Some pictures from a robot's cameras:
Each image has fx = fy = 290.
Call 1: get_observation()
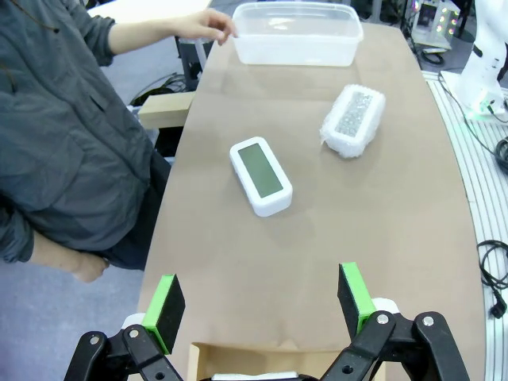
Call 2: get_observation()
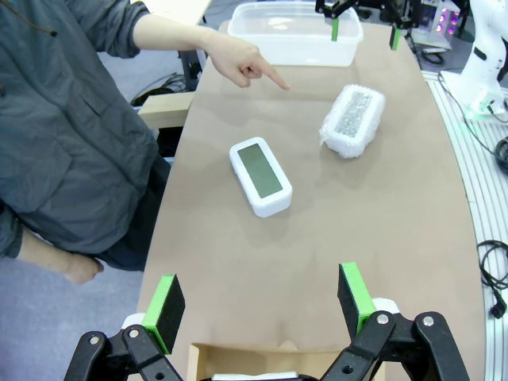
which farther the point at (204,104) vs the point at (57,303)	The point at (57,303)
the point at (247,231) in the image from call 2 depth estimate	19.0 inches
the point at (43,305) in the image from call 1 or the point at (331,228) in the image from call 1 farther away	The point at (43,305) in the image from call 1
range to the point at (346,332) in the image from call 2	15.2 inches
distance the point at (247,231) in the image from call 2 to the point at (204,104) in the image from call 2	13.1 inches
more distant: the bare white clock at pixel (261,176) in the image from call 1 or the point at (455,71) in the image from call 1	The point at (455,71) in the image from call 1
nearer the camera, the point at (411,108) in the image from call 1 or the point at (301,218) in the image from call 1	The point at (301,218) in the image from call 1
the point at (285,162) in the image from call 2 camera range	21.4 inches
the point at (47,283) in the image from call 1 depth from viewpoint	54.8 inches
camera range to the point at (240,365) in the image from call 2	14.8 inches
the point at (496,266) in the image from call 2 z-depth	20.0 inches
